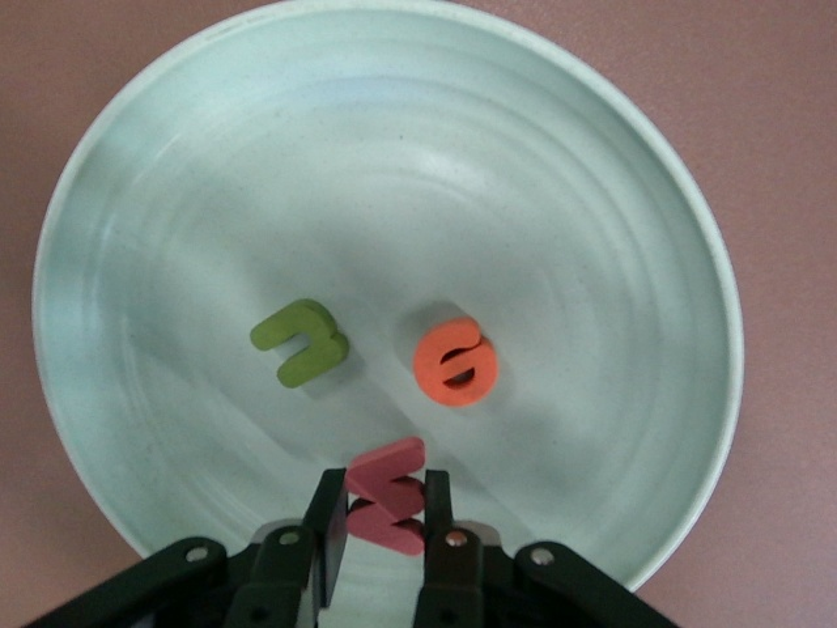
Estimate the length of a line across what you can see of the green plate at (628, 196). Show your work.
Real size ~ 18.6 cm
Edge pixels: (37, 260), (739, 309)
Size in the image = sqrt((739 - 37)**2 + (309 - 260)**2) = 704 px
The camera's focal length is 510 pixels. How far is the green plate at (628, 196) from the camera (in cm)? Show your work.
Distance from the camera = focal length * real size / size in the image = 510 * 18.6 / 704 = 13.5 cm
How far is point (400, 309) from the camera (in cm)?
15.7
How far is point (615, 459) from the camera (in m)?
0.157
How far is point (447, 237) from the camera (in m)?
0.149
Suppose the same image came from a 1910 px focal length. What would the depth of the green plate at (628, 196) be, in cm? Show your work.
Distance from the camera = focal length * real size / size in the image = 1910 * 18.6 / 704 = 50.5 cm
